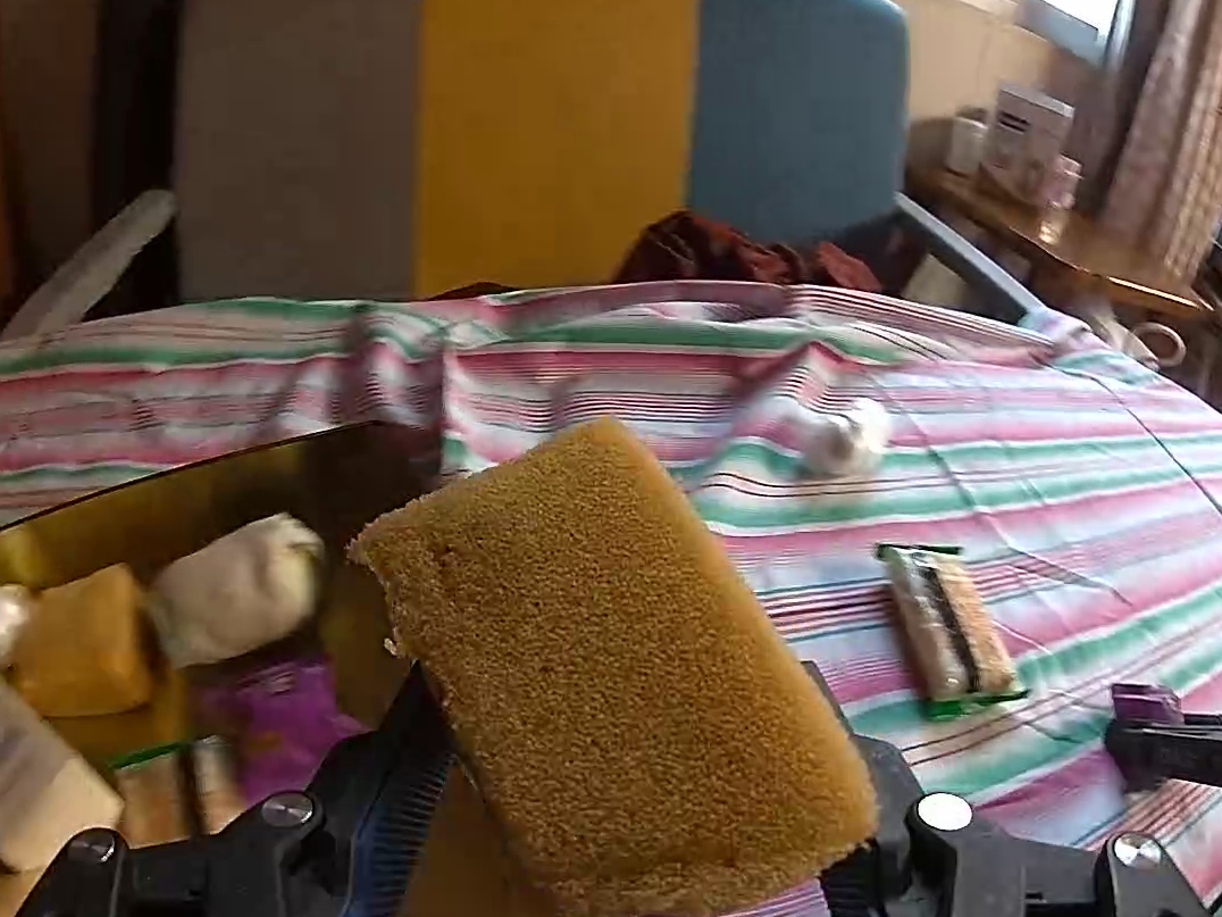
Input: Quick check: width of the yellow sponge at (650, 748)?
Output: 1.7 inches
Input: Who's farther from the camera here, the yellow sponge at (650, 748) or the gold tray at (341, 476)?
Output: The gold tray
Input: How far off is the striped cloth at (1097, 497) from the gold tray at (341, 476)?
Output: 21.2 inches
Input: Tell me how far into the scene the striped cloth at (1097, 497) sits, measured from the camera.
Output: 18.2 inches
